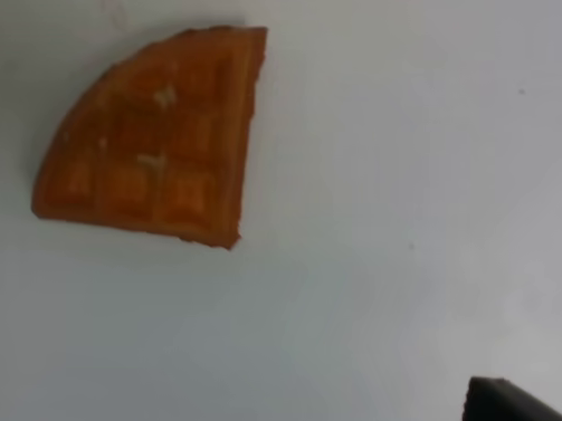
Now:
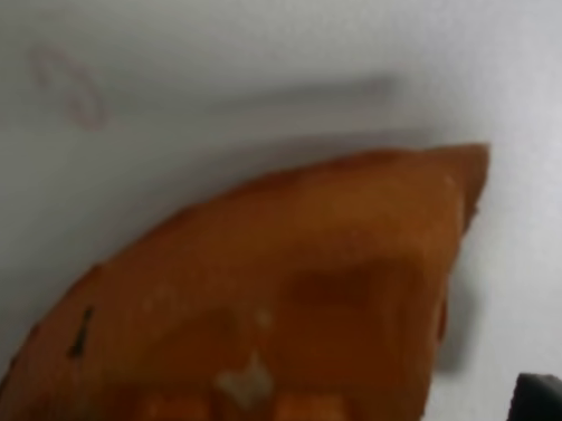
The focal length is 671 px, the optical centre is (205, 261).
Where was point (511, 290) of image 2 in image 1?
[317, 138]
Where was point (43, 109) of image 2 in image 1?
[126, 24]
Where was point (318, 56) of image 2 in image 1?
[240, 17]
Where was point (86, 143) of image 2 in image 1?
[140, 41]
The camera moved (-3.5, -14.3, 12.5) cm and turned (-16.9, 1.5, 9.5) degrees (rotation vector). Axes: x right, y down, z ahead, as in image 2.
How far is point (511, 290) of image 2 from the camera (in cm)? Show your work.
Match in image 1: (317, 138)
Lens distortion: small
Corrected for the turn = (317, 138) rotated by (16.9, -1.5, -9.5) degrees = (269, -101)
Parallax in y = -101 - 290 = -391 px
Pixels from centre = -101 - 261 = -362 px
Depth = (focal length * move down - pixels from centre * move ahead) / parallax = (671 * (-14.3) - (-362) * 12.5) / (-391) = (-9595.3 - (-4525)) / (-391) = -5070.3 / (-391) = 13.0 cm
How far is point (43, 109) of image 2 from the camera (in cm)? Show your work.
Match in image 1: (126, 24)
Lens distortion: small
Corrected for the turn = (126, 24) rotated by (16.9, -1.5, -9.5) degrees = (30, -211)
Parallax in y = -211 - 109 = -320 px
Pixels from centre = -211 - 261 = -472 px
Depth = (focal length * move down - pixels from centre * move ahead) / parallax = (671 * (-14.3) - (-472) * 12.5) / (-320) = (-9595.3 - (-5900)) / (-320) = -3695.3 / (-320) = 11.5 cm
